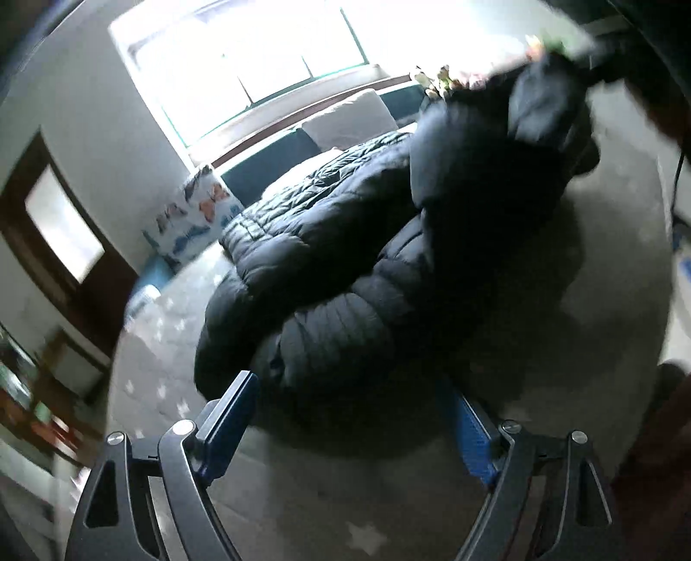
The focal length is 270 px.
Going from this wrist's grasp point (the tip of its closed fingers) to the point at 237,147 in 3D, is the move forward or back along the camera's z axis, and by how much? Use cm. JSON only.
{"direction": "forward", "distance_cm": 154.8}

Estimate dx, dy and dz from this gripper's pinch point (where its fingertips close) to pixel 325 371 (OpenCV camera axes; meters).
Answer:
(-0.011, 0.006, 0.013)

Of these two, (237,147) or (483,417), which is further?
(237,147)

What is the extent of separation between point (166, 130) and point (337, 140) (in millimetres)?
1240

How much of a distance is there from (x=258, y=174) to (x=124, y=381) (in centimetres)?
156.5

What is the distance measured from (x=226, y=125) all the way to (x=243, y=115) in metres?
0.183

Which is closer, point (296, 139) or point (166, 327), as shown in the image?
point (166, 327)

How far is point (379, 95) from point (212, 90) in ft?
5.126

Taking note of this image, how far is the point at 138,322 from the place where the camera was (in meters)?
0.458

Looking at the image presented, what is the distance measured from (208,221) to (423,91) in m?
2.062

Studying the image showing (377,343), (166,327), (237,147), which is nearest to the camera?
(377,343)

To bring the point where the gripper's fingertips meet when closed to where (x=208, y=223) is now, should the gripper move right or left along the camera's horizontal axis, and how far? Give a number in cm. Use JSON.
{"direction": "left", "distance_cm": 84.4}

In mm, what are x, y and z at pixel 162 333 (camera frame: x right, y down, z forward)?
(-313, 59, 370)

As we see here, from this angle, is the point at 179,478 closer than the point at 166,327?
Yes

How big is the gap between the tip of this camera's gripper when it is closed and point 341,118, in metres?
1.906

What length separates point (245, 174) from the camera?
150.9 centimetres

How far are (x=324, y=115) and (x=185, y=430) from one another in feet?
6.413

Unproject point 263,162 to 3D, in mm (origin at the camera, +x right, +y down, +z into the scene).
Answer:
(-549, -901, 1529)

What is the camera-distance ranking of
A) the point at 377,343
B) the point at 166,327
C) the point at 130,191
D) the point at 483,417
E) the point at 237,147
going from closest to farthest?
the point at 483,417, the point at 377,343, the point at 166,327, the point at 130,191, the point at 237,147

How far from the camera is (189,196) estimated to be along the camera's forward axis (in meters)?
1.353

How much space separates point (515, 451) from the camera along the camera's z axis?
0.058 m

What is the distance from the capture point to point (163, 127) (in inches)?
47.22

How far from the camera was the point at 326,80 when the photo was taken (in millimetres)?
2011

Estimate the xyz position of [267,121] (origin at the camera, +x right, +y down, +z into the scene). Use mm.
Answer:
(-724, -1627, 1970)

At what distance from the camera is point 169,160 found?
133.6 cm

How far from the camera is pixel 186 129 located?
1759mm

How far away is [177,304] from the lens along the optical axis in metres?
0.416
